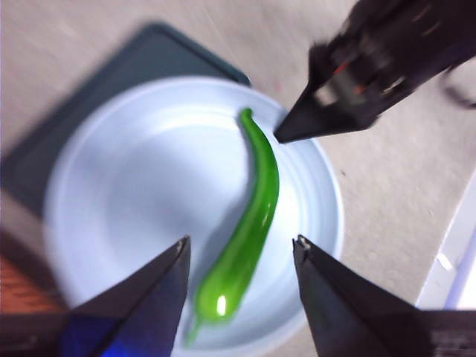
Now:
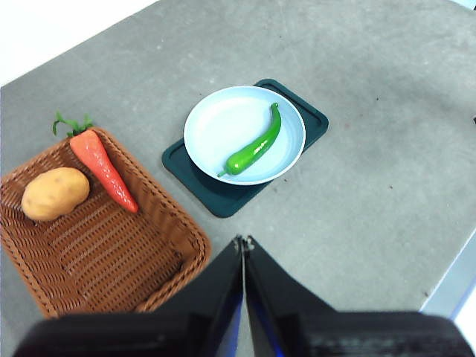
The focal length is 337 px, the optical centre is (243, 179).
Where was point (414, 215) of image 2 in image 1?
[375, 208]
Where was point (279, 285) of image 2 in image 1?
on the gripper
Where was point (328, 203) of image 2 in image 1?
hidden
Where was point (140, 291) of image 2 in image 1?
out of view
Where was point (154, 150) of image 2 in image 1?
out of view
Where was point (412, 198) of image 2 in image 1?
[370, 185]
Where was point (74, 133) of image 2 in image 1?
out of view
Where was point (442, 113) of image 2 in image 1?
hidden
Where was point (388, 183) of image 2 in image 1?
[338, 166]
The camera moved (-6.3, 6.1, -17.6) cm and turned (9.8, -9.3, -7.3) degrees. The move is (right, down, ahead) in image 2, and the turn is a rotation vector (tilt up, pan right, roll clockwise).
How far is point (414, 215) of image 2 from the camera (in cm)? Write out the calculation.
Same point in image 1: (375, 208)
Lens distortion: small
Without the rotation = (375, 208) rotated by (-9.8, 9.3, 7.3) degrees = (440, 295)
Shift in y = 295 - 215 = 80 px
Pixels from centre = 295 - 179 = 116 px
Depth = (focal length × move down - pixels from centre × move ahead) / shift = (337 × 6.1 - 116 × (-17.6)) / 80 = (2055.7 - (-2041.6)) / 80 = 4097.3 / 80 = 51.2 cm
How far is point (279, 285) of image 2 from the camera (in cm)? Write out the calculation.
Same point in image 1: it moves with the camera, so can't triangulate
Depth by eye ≈ 9.1 cm
